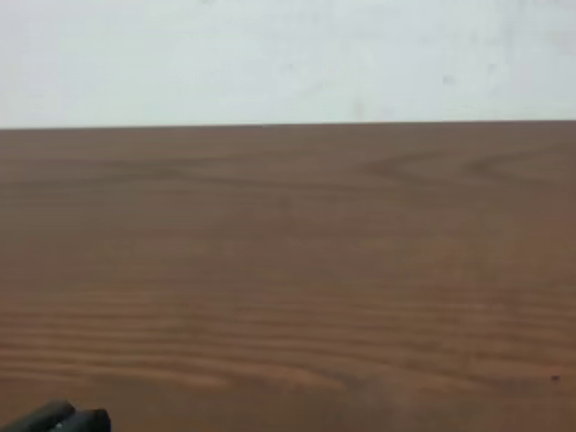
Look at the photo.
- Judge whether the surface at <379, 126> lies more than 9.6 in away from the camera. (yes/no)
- Yes.
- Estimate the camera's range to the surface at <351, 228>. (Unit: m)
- 0.453 m.
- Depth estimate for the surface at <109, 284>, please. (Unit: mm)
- 432 mm.
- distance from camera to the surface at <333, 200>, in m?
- 0.492 m.
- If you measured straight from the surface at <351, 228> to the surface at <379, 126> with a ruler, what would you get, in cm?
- 18.9 cm.
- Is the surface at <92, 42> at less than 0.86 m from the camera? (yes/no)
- Yes.
